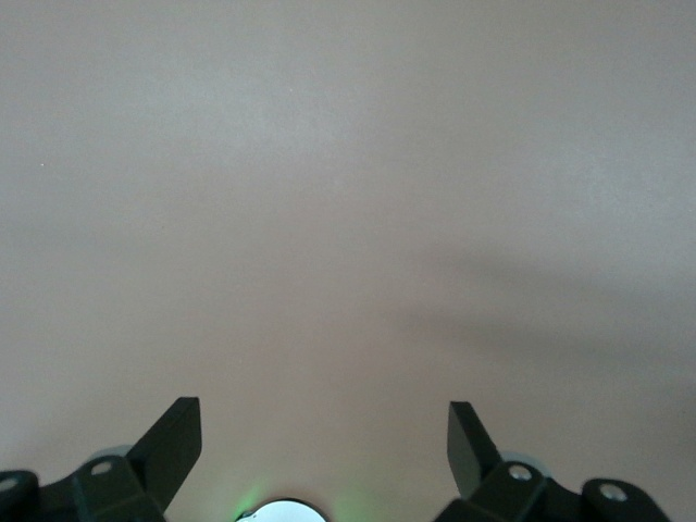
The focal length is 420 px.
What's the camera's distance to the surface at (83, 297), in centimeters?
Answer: 65.4 cm.
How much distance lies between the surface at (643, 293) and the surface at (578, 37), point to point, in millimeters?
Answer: 362 mm.
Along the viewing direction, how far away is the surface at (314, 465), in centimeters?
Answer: 68.5 cm.
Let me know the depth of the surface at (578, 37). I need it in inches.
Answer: 21.3 in.
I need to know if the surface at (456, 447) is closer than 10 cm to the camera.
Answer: No.
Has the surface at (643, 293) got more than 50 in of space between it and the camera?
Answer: No.
